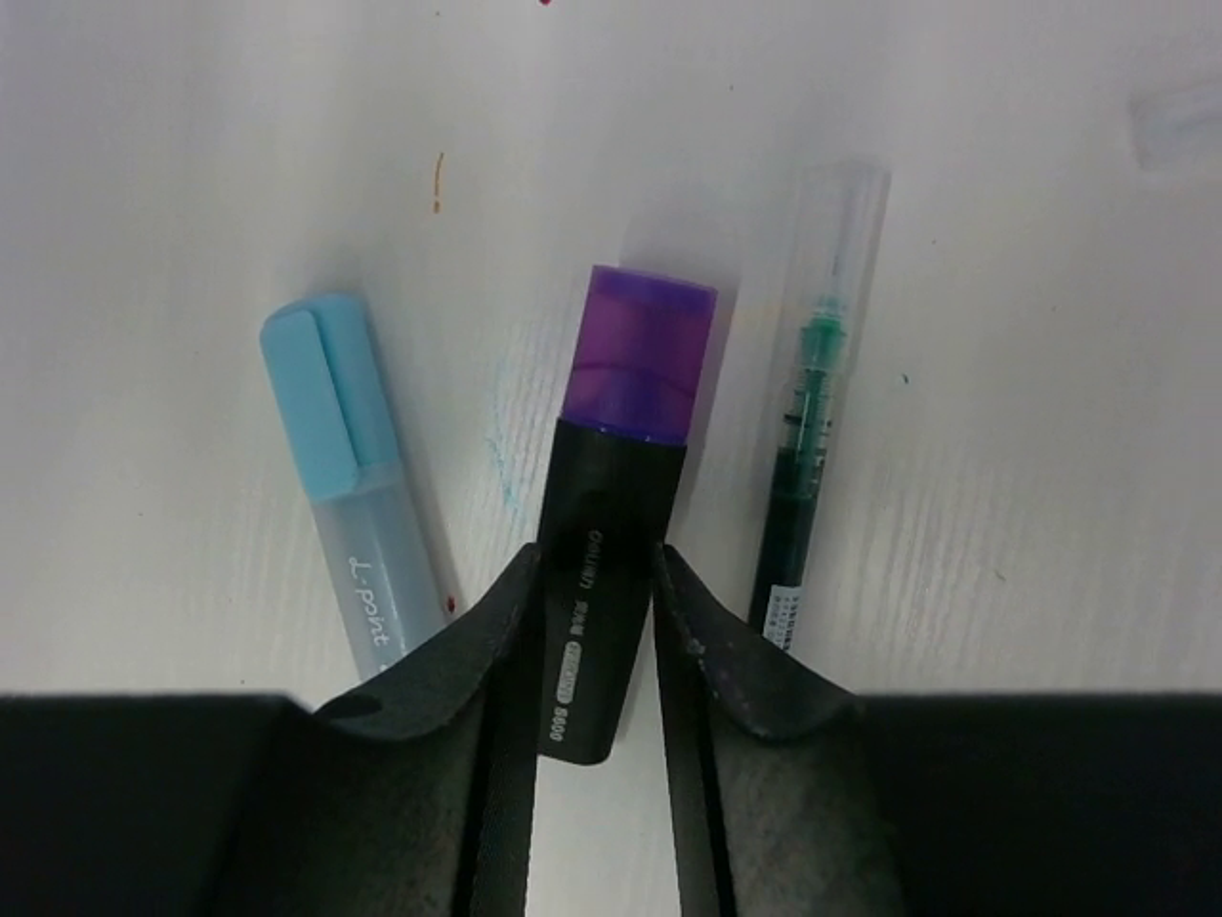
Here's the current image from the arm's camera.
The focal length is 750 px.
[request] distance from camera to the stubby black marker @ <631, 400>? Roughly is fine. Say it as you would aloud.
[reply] One hundred forty-seven millimetres
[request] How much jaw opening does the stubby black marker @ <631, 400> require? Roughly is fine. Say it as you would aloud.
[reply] Twenty-five millimetres
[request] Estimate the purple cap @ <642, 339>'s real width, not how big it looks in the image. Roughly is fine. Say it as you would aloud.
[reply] Twenty-five millimetres
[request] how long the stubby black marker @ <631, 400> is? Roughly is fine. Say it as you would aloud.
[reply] One hundred three millimetres
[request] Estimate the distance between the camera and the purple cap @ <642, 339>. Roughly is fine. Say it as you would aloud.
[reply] One hundred forty-six millimetres
